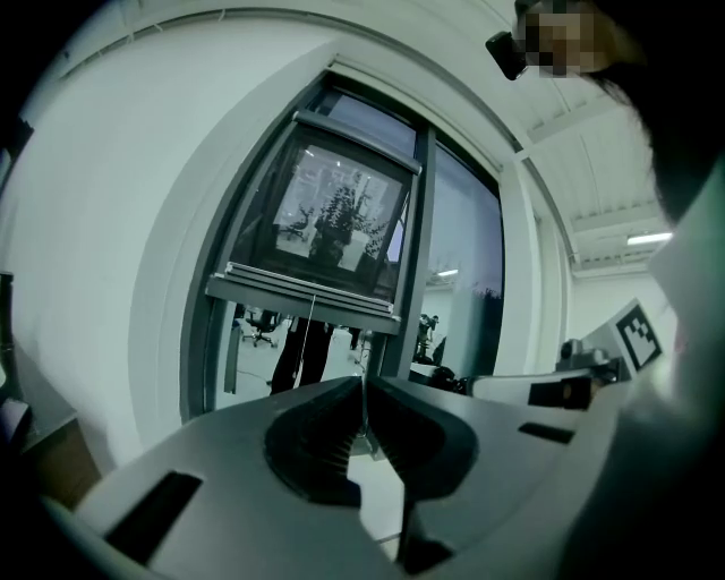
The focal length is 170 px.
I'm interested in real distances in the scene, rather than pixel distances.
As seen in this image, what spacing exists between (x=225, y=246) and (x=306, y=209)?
317 mm

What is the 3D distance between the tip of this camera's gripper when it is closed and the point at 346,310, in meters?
0.519

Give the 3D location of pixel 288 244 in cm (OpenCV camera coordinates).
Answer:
(-27.5, -16.4, 57.0)

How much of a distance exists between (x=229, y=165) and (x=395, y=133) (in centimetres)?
112.5

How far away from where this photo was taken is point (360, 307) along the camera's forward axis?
0.643m

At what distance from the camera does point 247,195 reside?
0.496 meters

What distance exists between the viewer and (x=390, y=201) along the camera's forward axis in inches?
29.12

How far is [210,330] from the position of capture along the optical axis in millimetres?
503

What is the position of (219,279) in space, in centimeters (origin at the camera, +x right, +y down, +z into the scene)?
(-47.0, -3.4, 45.2)

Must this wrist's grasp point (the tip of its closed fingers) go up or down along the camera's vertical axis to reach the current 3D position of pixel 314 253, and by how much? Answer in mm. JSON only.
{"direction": "up", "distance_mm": 188}

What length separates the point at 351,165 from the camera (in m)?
0.676

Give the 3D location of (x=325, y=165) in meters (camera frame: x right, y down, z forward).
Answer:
(-0.170, -0.533, 0.631)

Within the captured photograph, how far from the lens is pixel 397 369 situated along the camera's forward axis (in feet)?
2.153

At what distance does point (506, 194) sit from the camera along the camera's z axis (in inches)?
41.45

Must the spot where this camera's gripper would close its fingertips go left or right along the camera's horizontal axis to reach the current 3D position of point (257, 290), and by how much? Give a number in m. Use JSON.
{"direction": "left", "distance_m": 0.357}

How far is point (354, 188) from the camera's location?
677mm

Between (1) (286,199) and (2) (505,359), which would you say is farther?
(2) (505,359)

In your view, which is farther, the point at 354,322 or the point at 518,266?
the point at 518,266

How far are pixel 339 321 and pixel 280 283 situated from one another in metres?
0.242

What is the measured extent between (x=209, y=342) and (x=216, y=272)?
0.944 feet

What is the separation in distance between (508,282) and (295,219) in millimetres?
1335

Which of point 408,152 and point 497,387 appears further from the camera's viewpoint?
point 408,152

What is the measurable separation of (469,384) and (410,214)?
2.569 feet

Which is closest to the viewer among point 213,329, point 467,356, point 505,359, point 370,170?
point 213,329

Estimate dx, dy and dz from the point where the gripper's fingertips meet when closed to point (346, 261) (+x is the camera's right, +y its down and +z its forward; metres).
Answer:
(-0.082, -0.164, 0.540)

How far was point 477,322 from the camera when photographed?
1192 millimetres

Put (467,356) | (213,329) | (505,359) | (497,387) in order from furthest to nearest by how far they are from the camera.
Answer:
(467,356) → (505,359) → (213,329) → (497,387)
